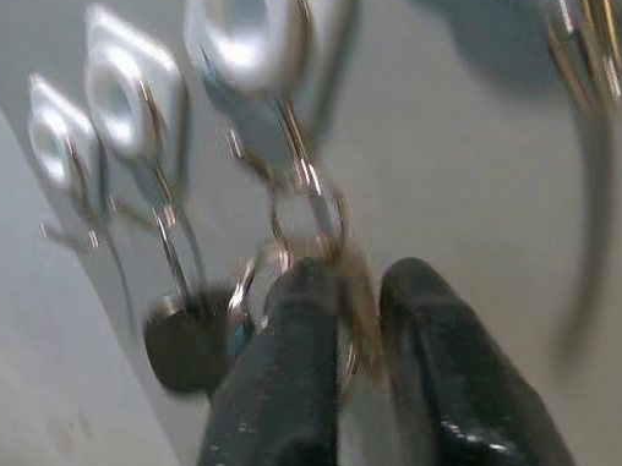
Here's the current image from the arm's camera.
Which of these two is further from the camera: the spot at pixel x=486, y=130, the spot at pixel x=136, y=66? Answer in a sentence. The spot at pixel x=136, y=66 is deeper.
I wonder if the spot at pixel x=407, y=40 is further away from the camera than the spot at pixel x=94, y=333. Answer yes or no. no
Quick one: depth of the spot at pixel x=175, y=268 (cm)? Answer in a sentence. It's about 18.2cm away.
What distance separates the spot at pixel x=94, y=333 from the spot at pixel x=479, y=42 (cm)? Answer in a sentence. I get 25.0cm.
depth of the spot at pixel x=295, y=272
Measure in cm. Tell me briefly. Depth: 9.8cm.
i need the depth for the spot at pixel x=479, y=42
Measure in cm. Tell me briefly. Estimated at 8.9cm.
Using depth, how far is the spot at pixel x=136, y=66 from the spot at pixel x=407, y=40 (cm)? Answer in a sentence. I get 8.3cm.
